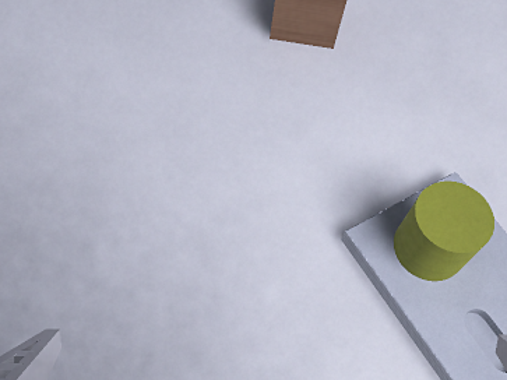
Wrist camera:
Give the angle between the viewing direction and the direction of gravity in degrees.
31°
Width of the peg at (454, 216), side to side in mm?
33 mm
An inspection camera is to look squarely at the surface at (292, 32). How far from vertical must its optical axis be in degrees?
90°
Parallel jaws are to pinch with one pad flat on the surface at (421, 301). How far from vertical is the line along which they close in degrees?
0°
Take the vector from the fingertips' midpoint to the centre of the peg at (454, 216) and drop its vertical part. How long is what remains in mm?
113 mm
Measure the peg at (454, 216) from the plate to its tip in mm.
31 mm
